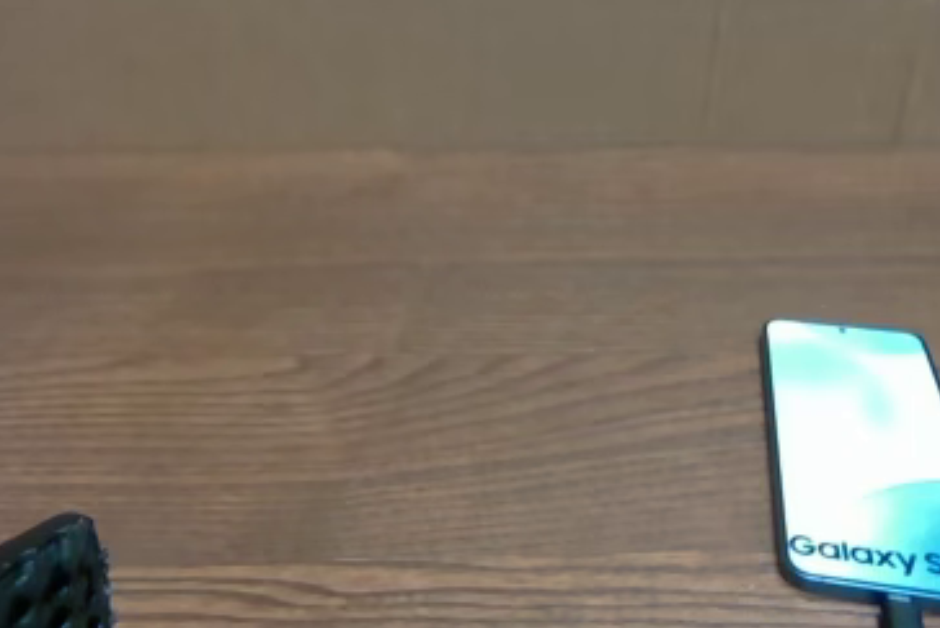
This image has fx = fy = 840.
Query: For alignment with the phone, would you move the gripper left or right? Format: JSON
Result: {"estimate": "right"}
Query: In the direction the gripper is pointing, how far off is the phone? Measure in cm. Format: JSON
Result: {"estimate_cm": 18.9}
